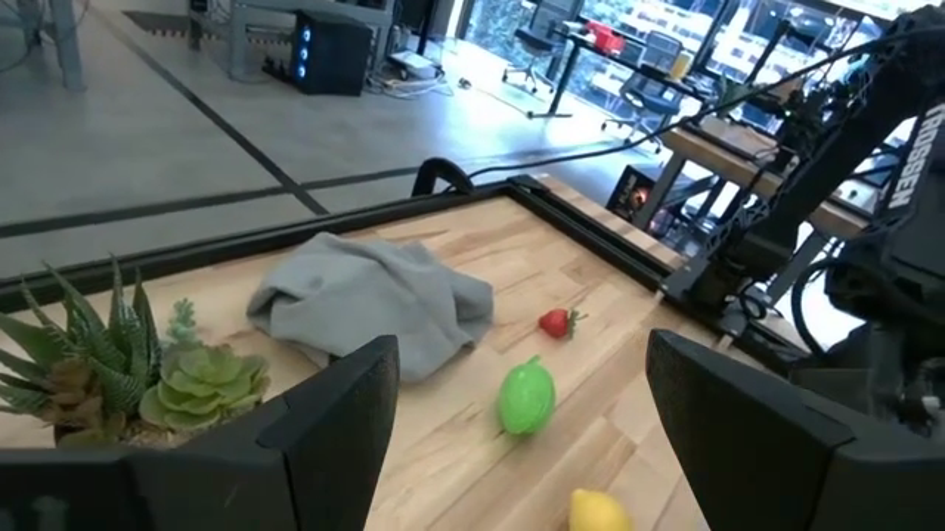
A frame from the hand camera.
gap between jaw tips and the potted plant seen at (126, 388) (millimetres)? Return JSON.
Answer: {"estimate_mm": 245}
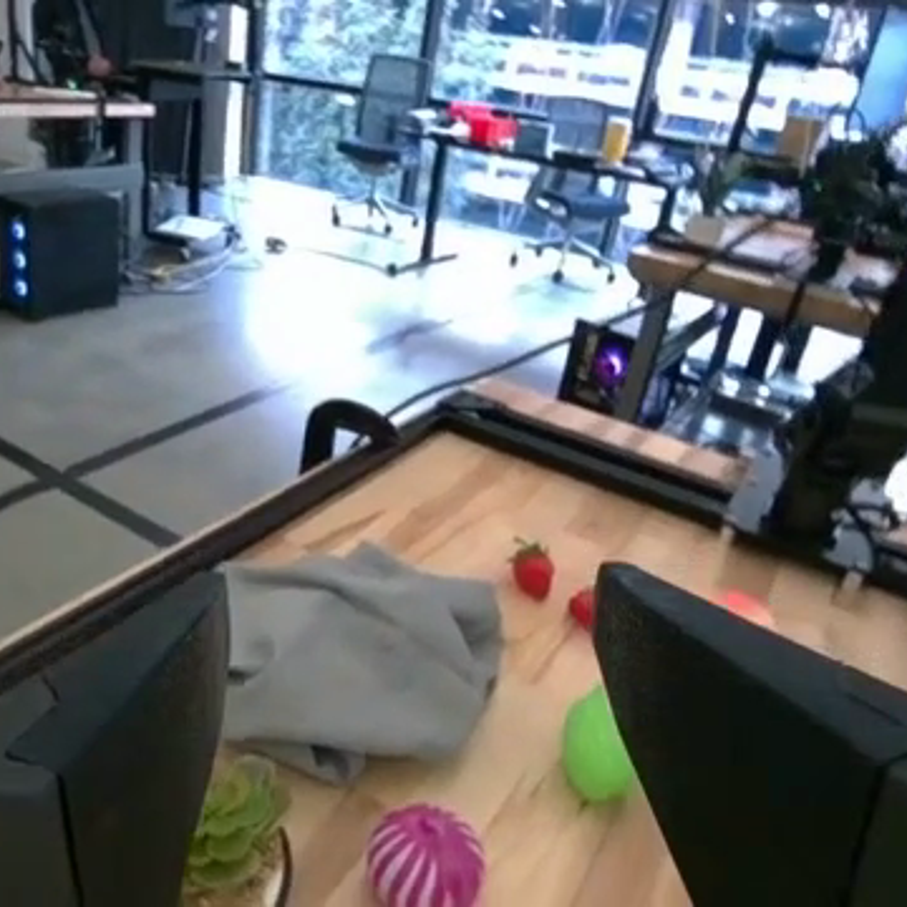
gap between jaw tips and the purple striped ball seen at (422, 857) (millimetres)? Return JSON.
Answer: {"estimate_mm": 317}
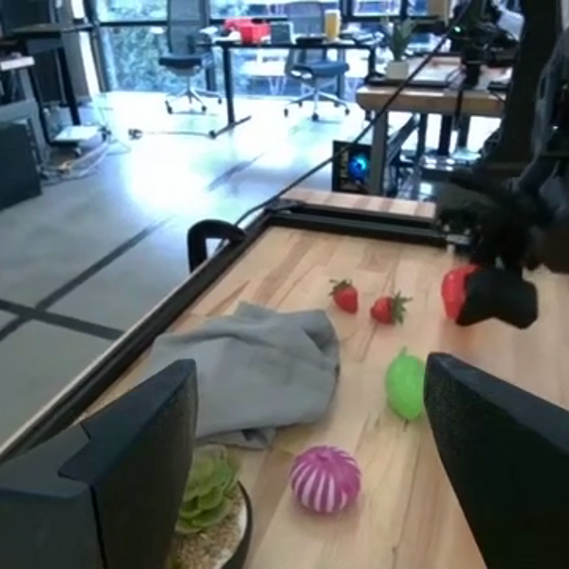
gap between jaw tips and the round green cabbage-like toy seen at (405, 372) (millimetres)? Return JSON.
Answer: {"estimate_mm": 411}
